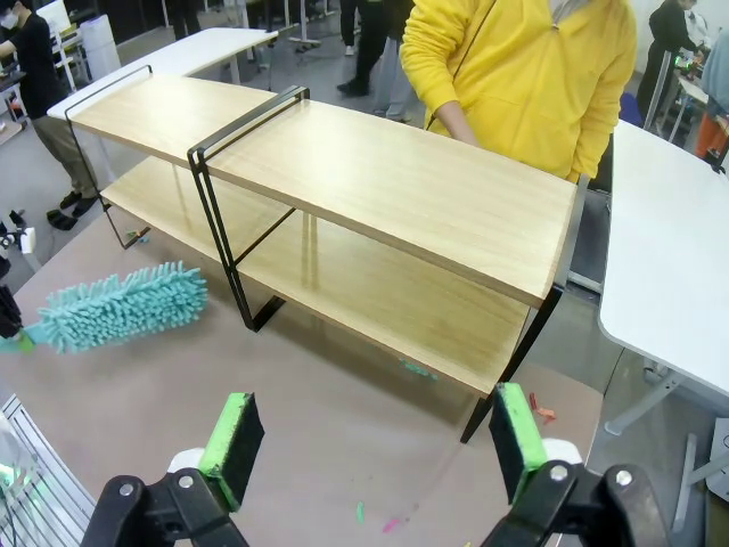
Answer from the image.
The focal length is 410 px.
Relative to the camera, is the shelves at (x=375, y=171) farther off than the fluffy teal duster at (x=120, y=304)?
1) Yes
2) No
2) No
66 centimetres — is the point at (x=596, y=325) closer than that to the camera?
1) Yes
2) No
2) No
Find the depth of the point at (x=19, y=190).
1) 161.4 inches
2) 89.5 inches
2) 89.5 inches
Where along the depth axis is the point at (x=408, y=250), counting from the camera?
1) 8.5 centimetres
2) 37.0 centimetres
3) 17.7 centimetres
2) 37.0 centimetres
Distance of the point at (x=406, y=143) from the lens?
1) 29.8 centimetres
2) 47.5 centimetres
2) 47.5 centimetres
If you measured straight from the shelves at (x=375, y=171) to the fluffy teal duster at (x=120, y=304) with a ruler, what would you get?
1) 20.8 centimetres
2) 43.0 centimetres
2) 43.0 centimetres
